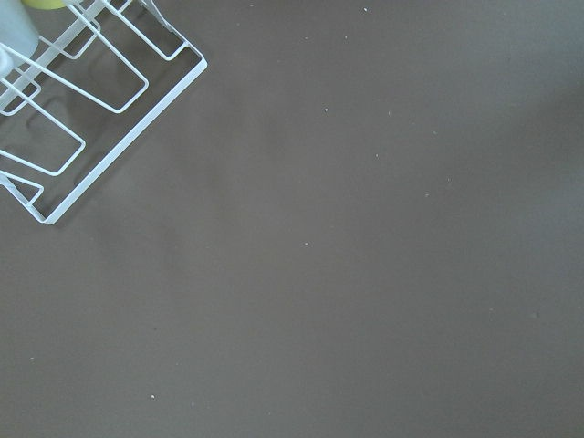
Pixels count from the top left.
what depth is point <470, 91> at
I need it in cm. 41 cm
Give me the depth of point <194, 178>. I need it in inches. 16 in
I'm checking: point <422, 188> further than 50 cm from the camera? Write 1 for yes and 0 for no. 0
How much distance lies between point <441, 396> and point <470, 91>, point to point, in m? 0.28 m
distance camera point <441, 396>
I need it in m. 0.38 m
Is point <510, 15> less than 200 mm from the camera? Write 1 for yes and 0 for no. 0
